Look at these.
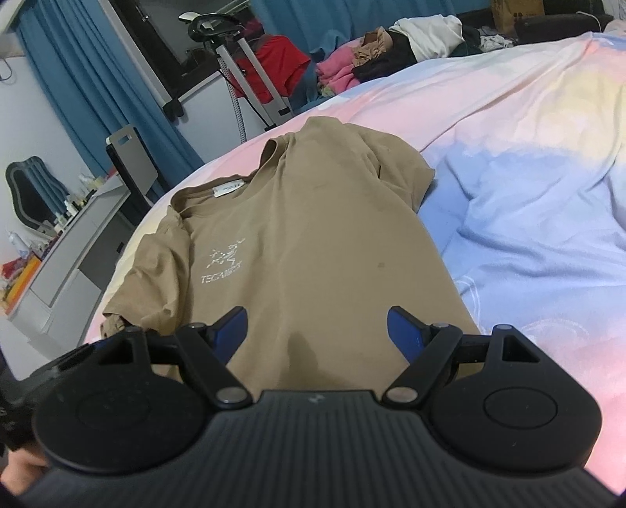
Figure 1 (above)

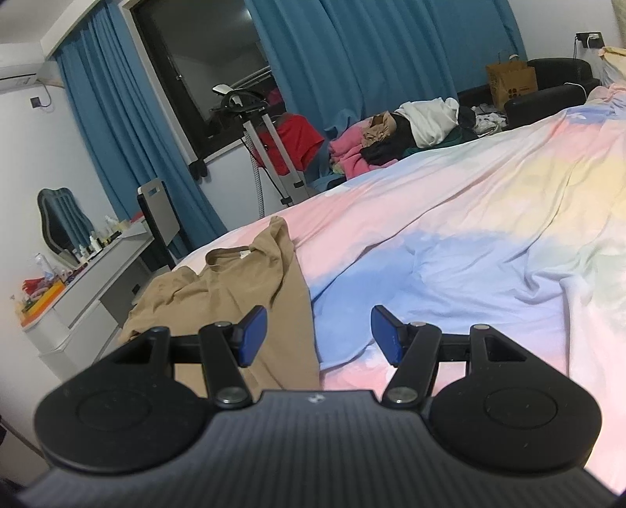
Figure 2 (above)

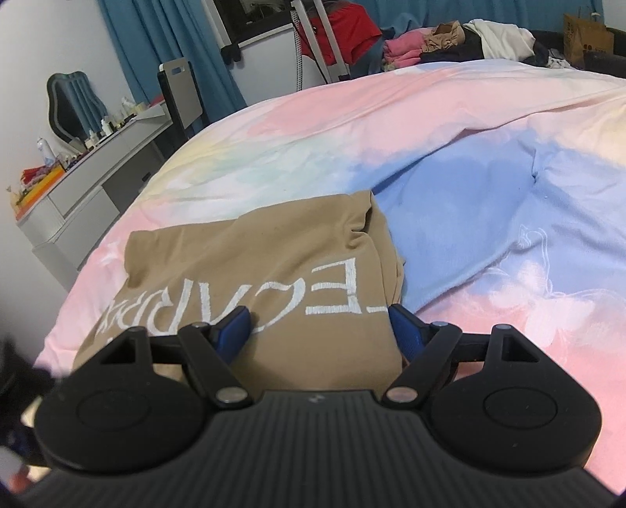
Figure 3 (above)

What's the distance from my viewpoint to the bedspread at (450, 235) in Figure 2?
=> ~0.404m
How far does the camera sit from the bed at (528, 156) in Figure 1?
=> ~0.231m
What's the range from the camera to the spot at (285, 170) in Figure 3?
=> ~0.344m
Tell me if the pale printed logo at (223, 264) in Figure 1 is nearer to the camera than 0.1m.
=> No
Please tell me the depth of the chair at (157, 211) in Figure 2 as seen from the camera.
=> ~1.337m
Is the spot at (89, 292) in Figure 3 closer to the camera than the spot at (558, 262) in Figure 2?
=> No
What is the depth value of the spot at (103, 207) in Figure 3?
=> ~0.970m
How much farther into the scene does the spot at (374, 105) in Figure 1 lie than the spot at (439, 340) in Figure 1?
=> ~0.315m
